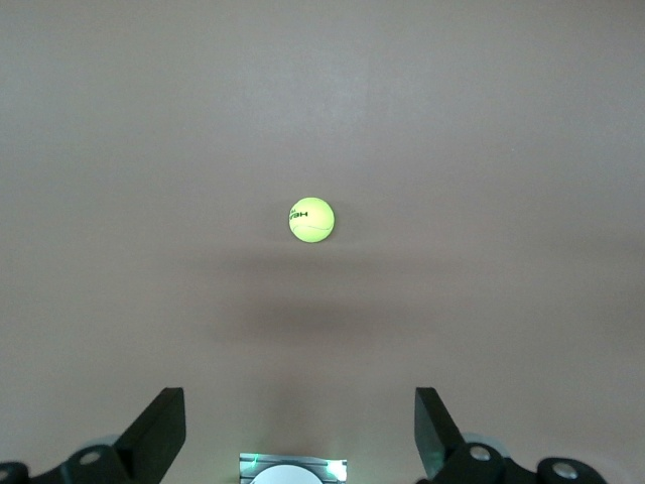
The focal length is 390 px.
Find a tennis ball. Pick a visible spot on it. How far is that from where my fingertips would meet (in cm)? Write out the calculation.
Where the fingertips would meet: pixel (301, 394), depth ≈ 16.4 cm
Tennis ball: pixel (312, 214), depth ≈ 54.7 cm
Ahead = object depth - fingertip depth = 54.7 - 16.4 = 38.3 cm
Right of the fingertips ≈ -0.7 cm
Down from the fingertips ≈ -10.7 cm
Distance = √(ahead² + right² + down²) = √(38.3² + (-0.7)² + (-10.7)²) = 39.8 cm
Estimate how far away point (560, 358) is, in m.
0.644
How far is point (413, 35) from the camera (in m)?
0.545
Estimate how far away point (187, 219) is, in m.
0.608
